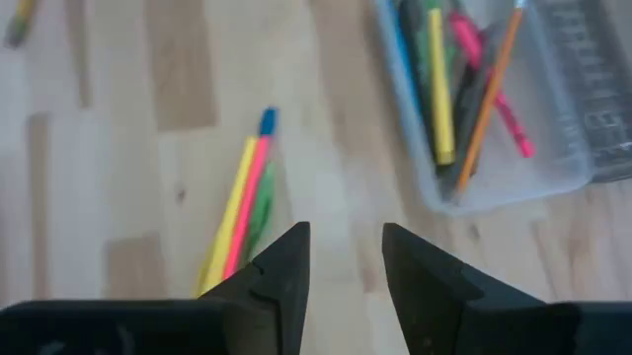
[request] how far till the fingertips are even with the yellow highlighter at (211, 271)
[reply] about 8.8cm
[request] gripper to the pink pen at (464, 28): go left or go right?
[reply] right
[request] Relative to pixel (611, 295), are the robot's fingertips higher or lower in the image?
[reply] higher
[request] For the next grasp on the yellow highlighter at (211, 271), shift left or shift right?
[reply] left
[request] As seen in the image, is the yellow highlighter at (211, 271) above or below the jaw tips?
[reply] below
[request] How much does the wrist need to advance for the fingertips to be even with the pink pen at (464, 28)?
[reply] about 19.9cm
